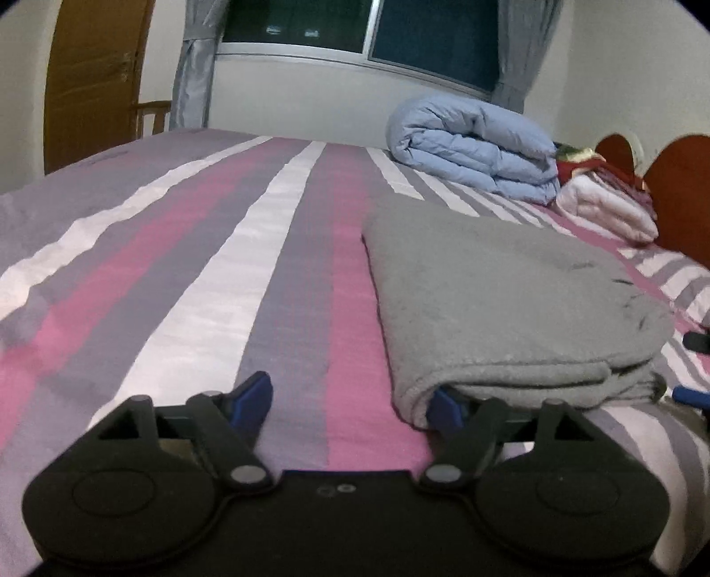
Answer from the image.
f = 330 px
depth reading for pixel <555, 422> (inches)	3.0
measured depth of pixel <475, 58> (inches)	56.9
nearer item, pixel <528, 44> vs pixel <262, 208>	pixel <262, 208>
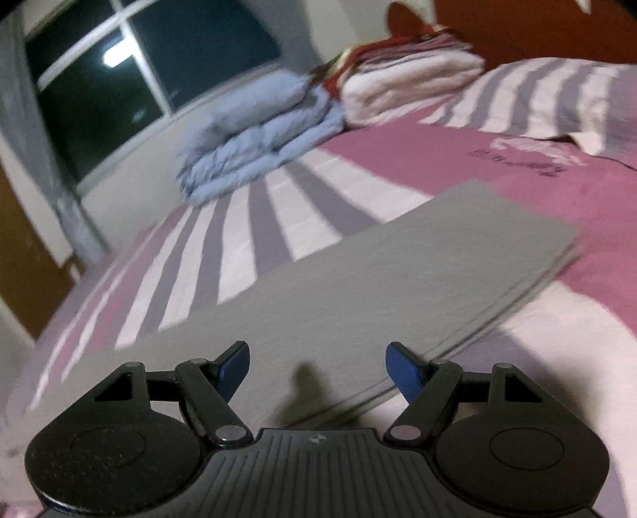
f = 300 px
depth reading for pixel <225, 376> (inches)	3.9
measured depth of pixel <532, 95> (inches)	13.6
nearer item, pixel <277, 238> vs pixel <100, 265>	pixel <277, 238>
